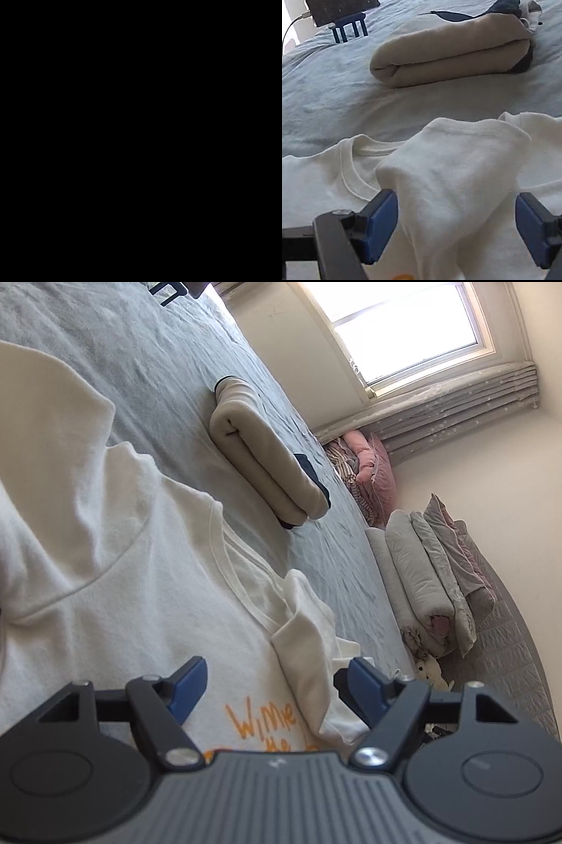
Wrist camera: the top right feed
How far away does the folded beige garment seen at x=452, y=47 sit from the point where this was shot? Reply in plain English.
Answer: 36.2 cm from the camera.
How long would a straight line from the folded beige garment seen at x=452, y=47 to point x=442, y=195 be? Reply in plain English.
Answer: Looks like 23.6 cm.
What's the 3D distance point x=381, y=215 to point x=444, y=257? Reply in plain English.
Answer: It comes to 5.4 cm.
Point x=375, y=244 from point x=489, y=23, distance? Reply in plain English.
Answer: It comes to 28.5 cm.
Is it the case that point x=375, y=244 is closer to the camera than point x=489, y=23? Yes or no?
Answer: yes
